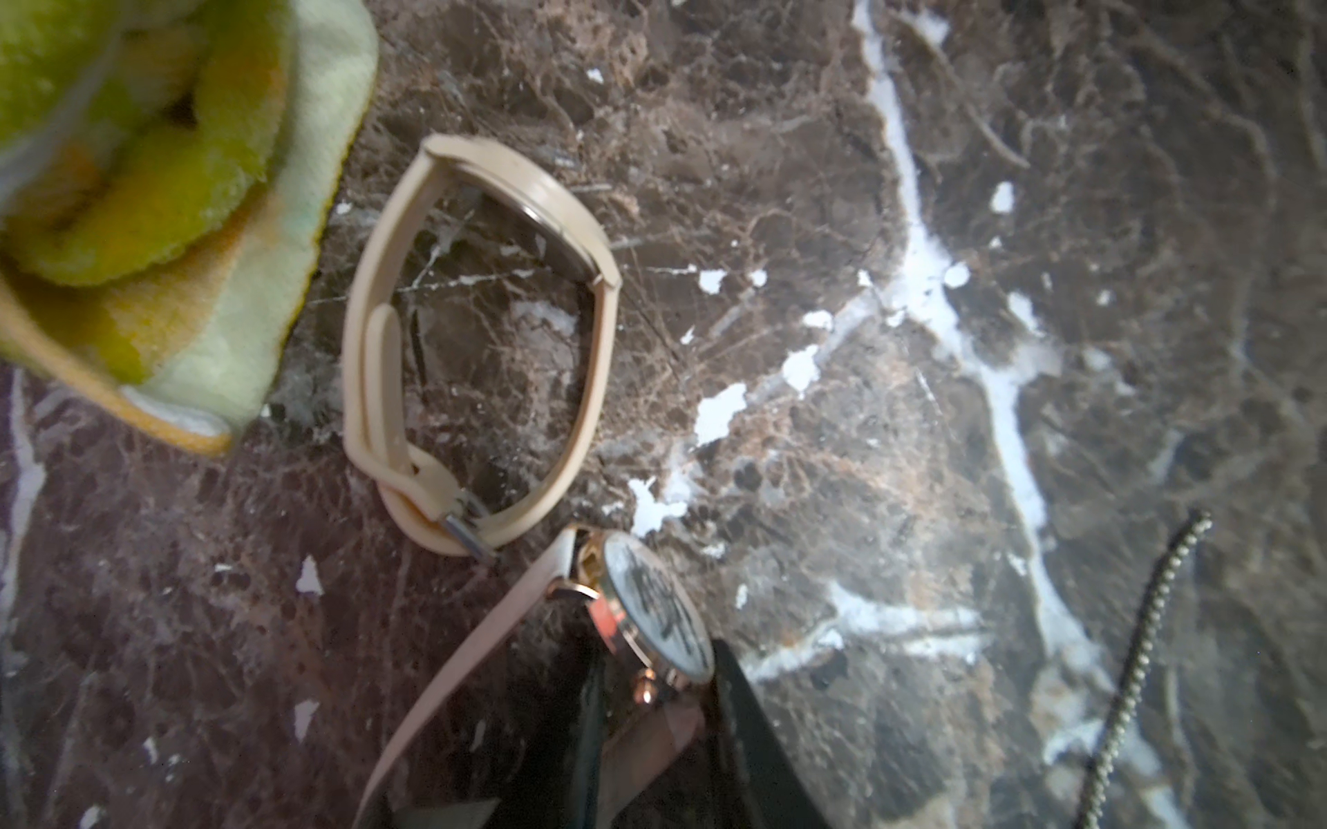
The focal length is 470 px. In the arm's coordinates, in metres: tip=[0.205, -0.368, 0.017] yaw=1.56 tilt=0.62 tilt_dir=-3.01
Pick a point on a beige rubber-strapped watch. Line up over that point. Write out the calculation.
Beige rubber-strapped watch: pixel (417, 485)
Where the gripper would land: (652, 664)
Error right in the picture ≈ -0.040 m
Error up in the picture ≈ 0.035 m
Picture right, in the arm's axes = (cos(yaw), sin(yaw)) = (cos(1.56), sin(1.56)) = (0.011, 1.000)
Picture up, in the arm's axes = (-sin(yaw), cos(yaw)) = (-1.000, 0.011)
Move = error right × picture right + error up × picture up = -0.040 × (0.011, 1.000) + 0.035 × (-1.000, 0.011) = (-0.035, -0.040) m
Target = tip + move = (0.205, -0.368) + (-0.035, -0.040) = (0.170, -0.408) m
Length of the move = √((-0.035)² + (-0.040)²) = 0.053 m
Lined up before moving (within 0.02 m)? 0.053 ≥ 0.02, so no
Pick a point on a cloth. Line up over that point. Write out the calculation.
Cloth: pixel (163, 343)
Where the gripper would land: (652, 664)
Error right in the picture ≈ -0.110 m
Error up in the picture ≈ 0.064 m
Picture right, in the arm's axes = (cos(yaw), sin(yaw)) = (cos(1.56), sin(1.56)) = (0.011, 1.000)
Picture up, in the arm's axes = (-sin(yaw), cos(yaw)) = (-1.000, 0.011)
Move = error right × picture right + error up × picture up = -0.110 × (0.011, 1.000) + 0.064 × (-1.000, 0.011) = (-0.065, -0.109) m
Target = tip + move = (0.205, -0.368) + (-0.065, -0.109) = (0.140, -0.477) m
Length of the move = √((-0.065)² + (-0.109)²) = 0.127 m
Lined up before moving (within 0.02 m)? 0.127 ≥ 0.02, so no
